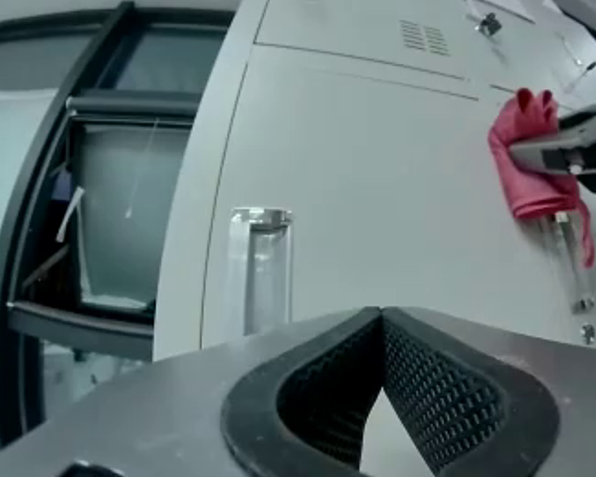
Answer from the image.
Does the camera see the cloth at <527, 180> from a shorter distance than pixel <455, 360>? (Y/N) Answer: N
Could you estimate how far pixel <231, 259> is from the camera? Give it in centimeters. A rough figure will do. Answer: It's about 19 cm away.
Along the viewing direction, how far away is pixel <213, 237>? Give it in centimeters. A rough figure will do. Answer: About 19 cm from the camera.
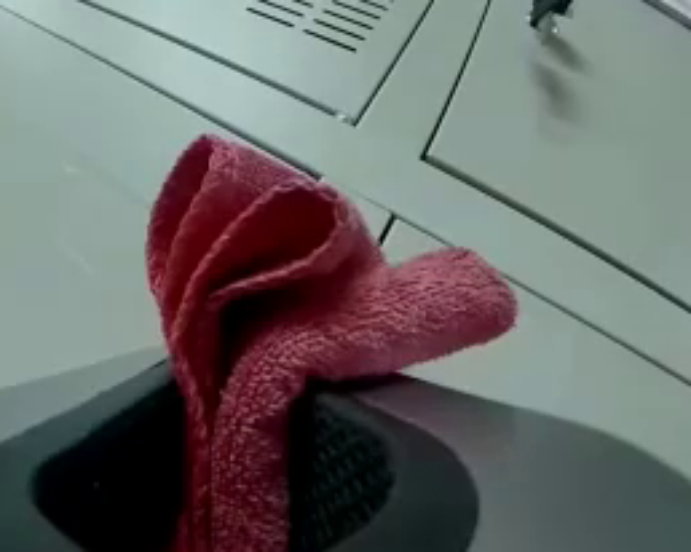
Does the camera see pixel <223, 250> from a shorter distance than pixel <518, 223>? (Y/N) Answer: Y
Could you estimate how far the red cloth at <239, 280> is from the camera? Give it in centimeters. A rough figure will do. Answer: It's about 9 cm away.
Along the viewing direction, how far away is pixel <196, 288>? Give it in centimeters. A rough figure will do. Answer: About 9 cm from the camera.
